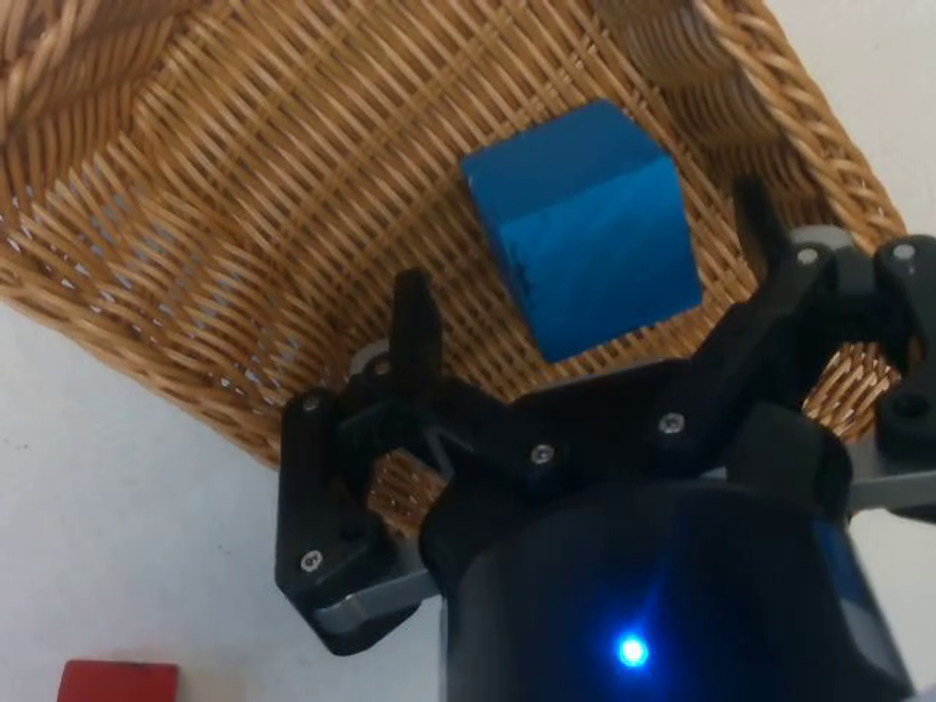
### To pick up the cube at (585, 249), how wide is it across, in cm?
around 5.1 centimeters

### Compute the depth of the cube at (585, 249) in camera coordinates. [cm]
around 23.8 centimeters

